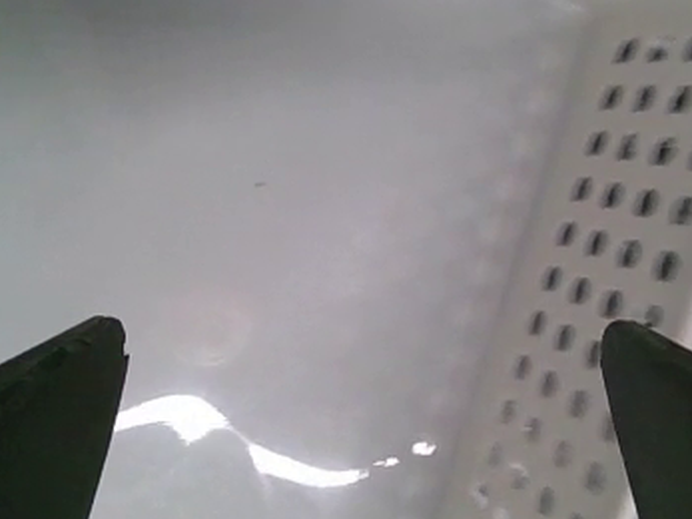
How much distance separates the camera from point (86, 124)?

It's roughly 8.8 in from the lens.

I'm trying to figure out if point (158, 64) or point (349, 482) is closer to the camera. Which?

Pretty sure it's point (158, 64).

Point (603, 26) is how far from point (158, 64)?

Estimated: 5.5 in.

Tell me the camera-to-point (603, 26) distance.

The depth is 9.7 in.

